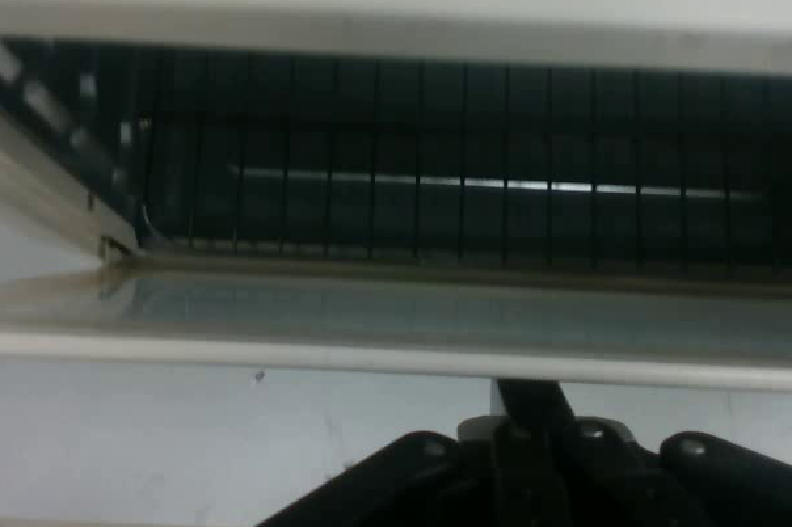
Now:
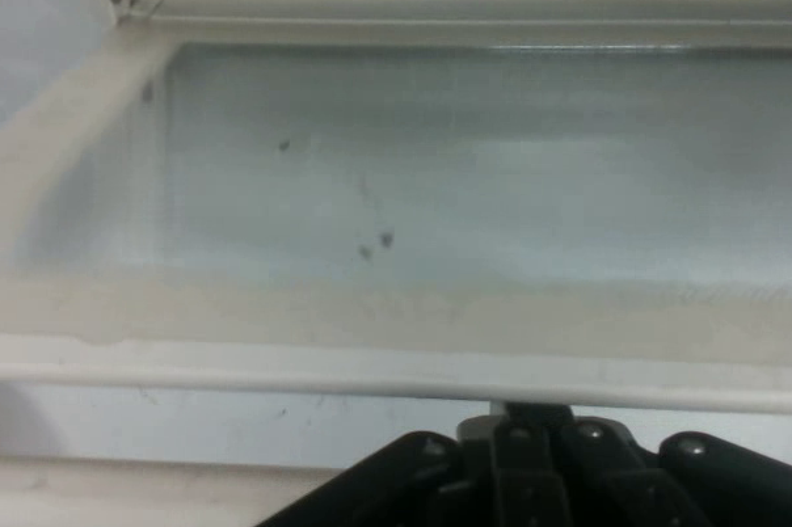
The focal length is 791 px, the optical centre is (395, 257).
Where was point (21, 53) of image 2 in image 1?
[10, 276]
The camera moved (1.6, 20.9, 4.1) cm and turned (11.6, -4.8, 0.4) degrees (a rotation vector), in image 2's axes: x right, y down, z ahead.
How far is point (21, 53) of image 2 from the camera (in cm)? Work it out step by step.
In image 1: (10, 276)
Lens distortion: small
Without the rotation = (10, 276) rotated by (-11.6, 4.8, -0.4) degrees = (81, 438)
Shift in y = 438 − 53 = 385 px
Pixels from centre = 438 − 257 = 181 px
Depth = (focal length × move down − pixels from centre × move ahead) ÷ shift = (791 × 20.9 − 181 × 4.1) ÷ 385 = (16531.9 − 742.1) ÷ 385 = 15789.8 ÷ 385 = 41.0 cm
